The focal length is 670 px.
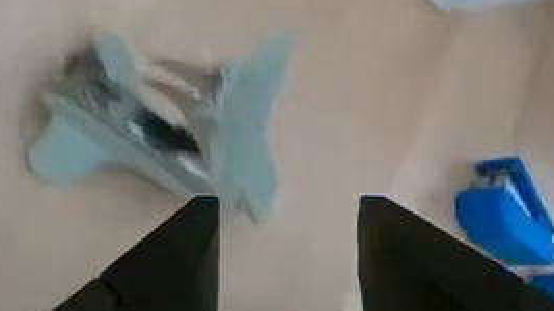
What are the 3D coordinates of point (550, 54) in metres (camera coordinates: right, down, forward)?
(0.117, -0.044, 0.294)

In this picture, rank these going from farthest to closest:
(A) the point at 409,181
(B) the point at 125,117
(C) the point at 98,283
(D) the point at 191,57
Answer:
(A) the point at 409,181, (D) the point at 191,57, (B) the point at 125,117, (C) the point at 98,283

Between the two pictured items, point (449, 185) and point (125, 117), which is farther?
point (449, 185)

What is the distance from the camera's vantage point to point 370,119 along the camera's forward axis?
210 mm

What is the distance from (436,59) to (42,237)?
15.3cm

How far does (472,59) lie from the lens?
0.829 feet

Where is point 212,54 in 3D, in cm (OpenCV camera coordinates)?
(-1.7, -2.6, 17.1)

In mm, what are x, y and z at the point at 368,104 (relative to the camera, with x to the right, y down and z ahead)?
(28, -16, 210)

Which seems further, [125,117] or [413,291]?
[125,117]

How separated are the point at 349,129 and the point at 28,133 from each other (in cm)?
10.0

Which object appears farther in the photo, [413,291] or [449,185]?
[449,185]

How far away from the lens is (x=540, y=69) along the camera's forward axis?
0.286 metres

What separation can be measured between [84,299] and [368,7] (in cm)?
16.6

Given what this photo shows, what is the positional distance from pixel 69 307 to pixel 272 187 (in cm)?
11.2

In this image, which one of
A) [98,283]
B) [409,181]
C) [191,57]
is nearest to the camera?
[98,283]

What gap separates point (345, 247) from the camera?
19.8 cm

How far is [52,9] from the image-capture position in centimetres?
14.2

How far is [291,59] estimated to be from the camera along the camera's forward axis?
0.189 m

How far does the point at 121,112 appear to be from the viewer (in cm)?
14.5

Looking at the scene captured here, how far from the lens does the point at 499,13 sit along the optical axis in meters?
0.269

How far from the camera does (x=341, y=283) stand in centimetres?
19.5

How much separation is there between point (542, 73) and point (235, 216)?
0.175 meters

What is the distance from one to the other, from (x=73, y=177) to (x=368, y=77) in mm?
104
